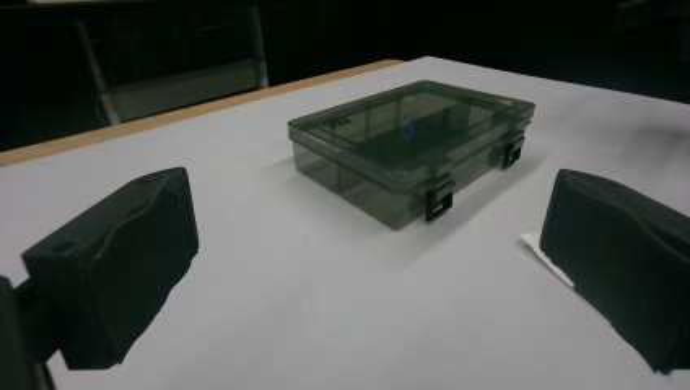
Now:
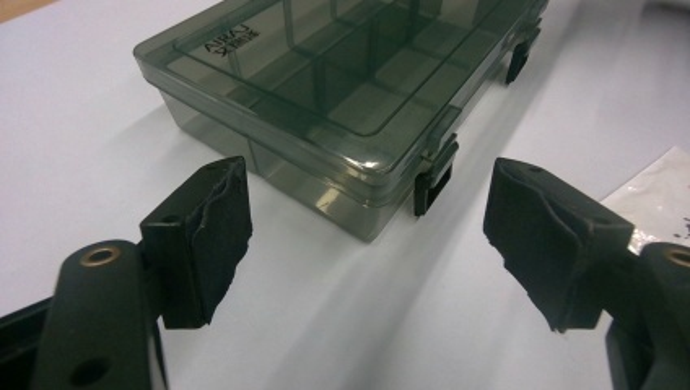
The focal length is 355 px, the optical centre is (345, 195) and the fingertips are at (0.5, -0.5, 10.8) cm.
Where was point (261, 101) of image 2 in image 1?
[349, 146]
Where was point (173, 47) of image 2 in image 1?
[308, 123]
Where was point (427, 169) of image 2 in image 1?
[432, 188]
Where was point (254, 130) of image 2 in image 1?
[343, 160]
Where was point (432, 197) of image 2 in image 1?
[437, 213]
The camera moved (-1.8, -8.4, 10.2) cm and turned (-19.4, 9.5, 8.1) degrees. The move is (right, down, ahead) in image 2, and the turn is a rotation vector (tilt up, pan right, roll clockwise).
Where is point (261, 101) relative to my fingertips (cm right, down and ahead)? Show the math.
Match in image 1: (349, 146)
Lens distortion: small
Without the rotation = (349, 146) rotated by (19.4, -9.5, -8.1) degrees = (269, 15)
Disparity in y = 15 - 101 = -86 px
Pixels from centre = 15 - 195 = -180 px
Depth = (focal length × move down - pixels from centre × move ahead) / disparity = (355 × (-8.4) - (-180) × 10.2) / (-86) = (-2982 - (-1836)) / (-86) = -1146 / (-86) = 13.3 cm
Right of the camera = (x - centre x) × depth / focal length = (261 - 345) × 13.3 / 355 = -3.1 cm
Down from the camera = (y - centre y) × depth / focal length = (101 - 195) × 13.3 / 355 = -3.5 cm
Offset = (right, down, depth) - fingertips = (-3.1, -3.5, 13.3) - (0.5, -0.5, 10.8) = (-3.6, -3.0, 2.5) cm
Would closing now pinch that exact spot? no
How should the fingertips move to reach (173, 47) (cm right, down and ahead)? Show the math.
Match in image 1: (308, 123)
Lens distortion: small
Without the rotation = (308, 123) rotated by (19.4, -9.5, -8.1) degrees = (215, -11)
Disparity in y = -11 - 47 = -58 px
Pixels from centre = -11 - 195 = -206 px
Depth = (focal length × move down - pixels from centre × move ahead) / disparity = (355 × (-8.4) - (-206) × 10.2) / (-58) = (-2982 - (-2101.2)) / (-58) = -880.8 / (-58) = 15.2 cm
Right of the camera = (x - centre x) × depth / focal length = (173 - 345) × 15.2 / 355 = -7.4 cm
Down from the camera = (y - centre y) × depth / focal length = (47 - 195) × 15.2 / 355 = -6.3 cm
Offset = (right, down, depth) - fingertips = (-7.4, -6.3, 15.2) - (0.5, -0.5, 10.8) = (-7.9, -5.8, 4.4) cm
Would closing now pinch that exact spot? no
